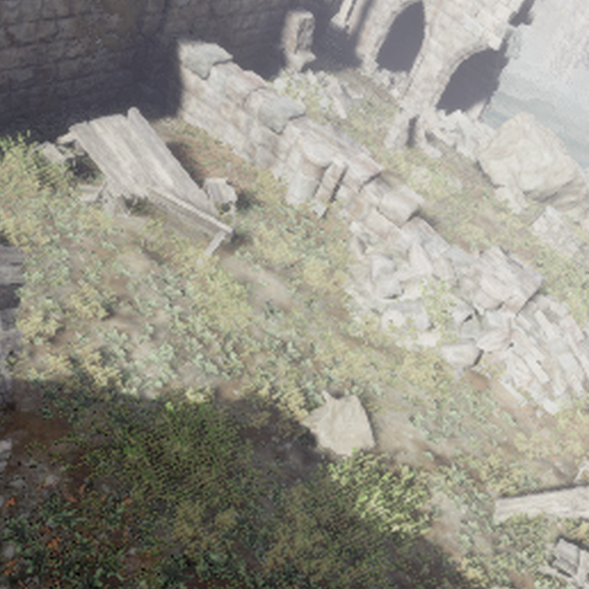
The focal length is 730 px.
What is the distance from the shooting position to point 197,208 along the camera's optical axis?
48.1 ft

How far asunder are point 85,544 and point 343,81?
18078mm

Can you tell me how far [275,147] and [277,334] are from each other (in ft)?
18.4

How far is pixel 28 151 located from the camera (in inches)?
556

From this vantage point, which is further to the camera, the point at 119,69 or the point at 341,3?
the point at 341,3

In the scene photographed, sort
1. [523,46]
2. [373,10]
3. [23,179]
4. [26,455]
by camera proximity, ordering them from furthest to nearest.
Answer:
[523,46] > [373,10] > [23,179] > [26,455]

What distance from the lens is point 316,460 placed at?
1072 cm

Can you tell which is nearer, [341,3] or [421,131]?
[421,131]

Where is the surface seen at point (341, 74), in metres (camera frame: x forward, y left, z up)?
(23.87, -1.58, 7.09)

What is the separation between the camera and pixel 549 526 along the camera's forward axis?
431 inches

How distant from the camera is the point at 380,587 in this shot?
932cm

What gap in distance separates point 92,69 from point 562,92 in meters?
34.1

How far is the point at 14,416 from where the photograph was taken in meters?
9.79

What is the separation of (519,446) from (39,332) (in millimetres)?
7936

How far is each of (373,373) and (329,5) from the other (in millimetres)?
17063

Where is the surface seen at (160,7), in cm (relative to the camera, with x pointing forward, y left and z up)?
(1649, 290, 628)

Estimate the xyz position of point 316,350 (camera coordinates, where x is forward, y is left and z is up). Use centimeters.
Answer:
(1258, -40, -99)

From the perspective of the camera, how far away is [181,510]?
9175 mm

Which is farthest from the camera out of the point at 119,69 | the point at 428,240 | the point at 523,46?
the point at 523,46

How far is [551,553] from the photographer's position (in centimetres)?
1062

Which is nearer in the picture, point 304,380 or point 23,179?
point 304,380

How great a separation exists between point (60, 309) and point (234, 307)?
2.84 meters

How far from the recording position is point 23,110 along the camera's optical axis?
15.5 m
